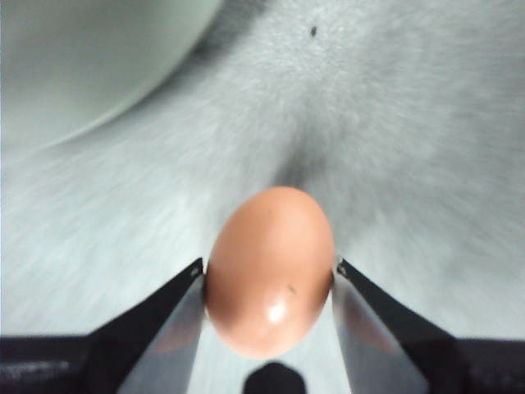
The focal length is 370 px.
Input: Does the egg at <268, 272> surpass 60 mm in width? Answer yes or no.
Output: no
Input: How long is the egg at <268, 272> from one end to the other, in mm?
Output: 55 mm or so.
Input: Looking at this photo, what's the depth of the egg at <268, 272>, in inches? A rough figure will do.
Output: Approximately 4 in.
